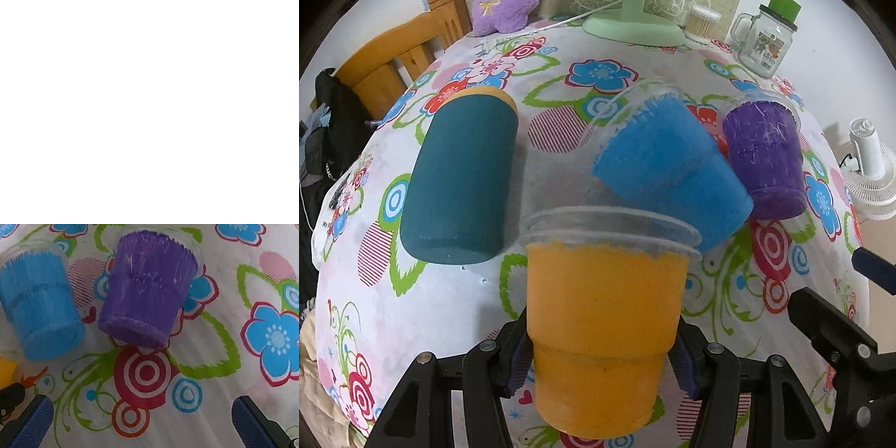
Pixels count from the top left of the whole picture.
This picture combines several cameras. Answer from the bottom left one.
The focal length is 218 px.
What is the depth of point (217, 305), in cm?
19.8
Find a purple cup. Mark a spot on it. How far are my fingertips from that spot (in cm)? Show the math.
Where the fingertips would meet: pixel (143, 395), depth ≈ 12.9 cm
Purple cup: pixel (149, 286), depth ≈ 14.0 cm
Forward = object depth - fingertip depth = 14.0 - 12.9 = 1.1 cm
Right of the fingertips ≈ 0.4 cm
Down from the fingertips ≈ -6.8 cm
Distance = sqrt(forward^2 + right^2 + down^2) = sqrt(1.1^2 + 0.4^2 + (-6.8)^2) = 6.9 cm
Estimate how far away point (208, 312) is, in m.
0.195
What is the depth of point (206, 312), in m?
0.195
